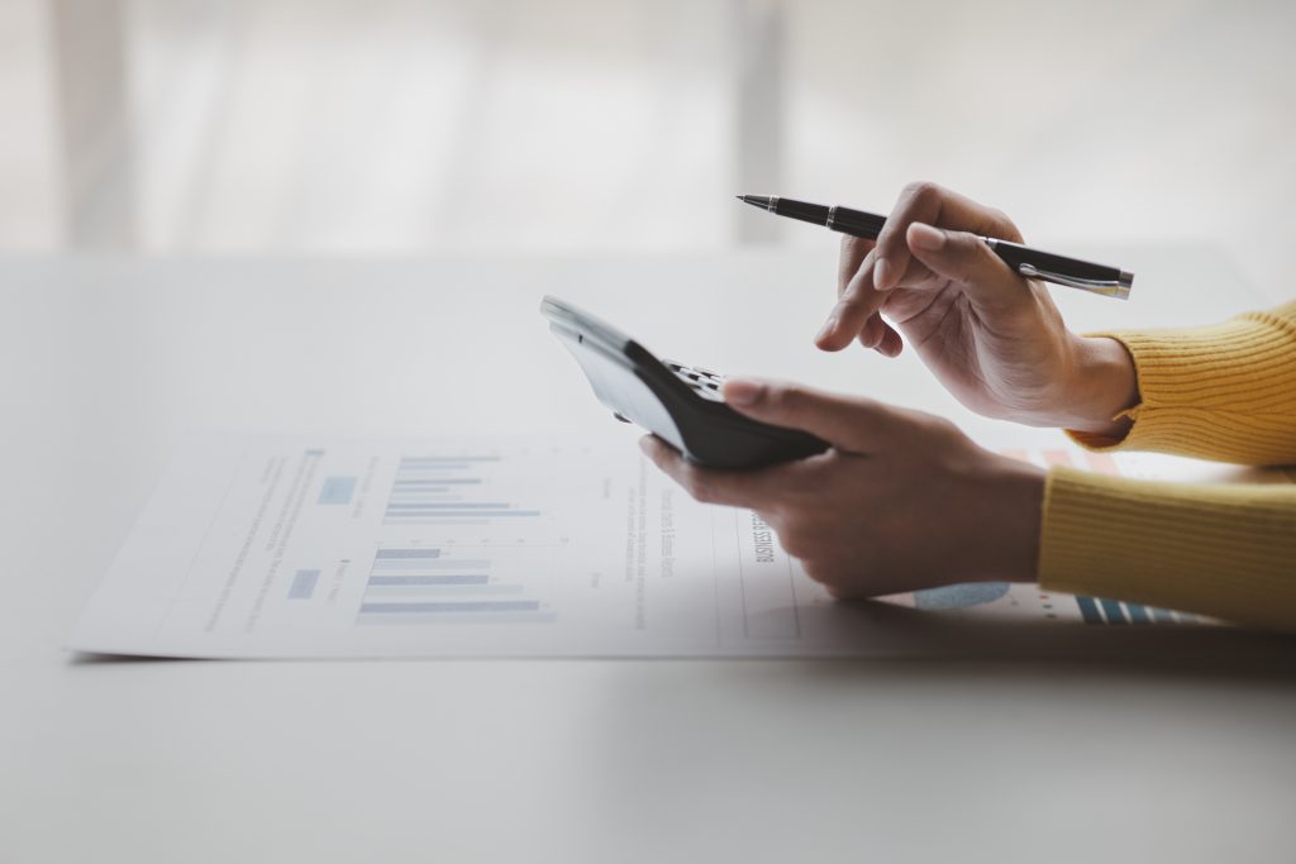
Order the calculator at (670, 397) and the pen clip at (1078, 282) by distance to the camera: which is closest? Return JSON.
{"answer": "calculator"}
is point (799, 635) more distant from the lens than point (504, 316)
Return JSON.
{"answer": false}
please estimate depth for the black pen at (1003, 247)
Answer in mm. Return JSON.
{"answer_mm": 775}
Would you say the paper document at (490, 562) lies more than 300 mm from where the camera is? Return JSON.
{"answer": true}
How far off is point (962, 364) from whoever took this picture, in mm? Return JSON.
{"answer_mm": 818}
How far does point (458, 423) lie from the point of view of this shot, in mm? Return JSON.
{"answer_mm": 848}
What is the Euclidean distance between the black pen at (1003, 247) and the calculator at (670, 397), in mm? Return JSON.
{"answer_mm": 167}
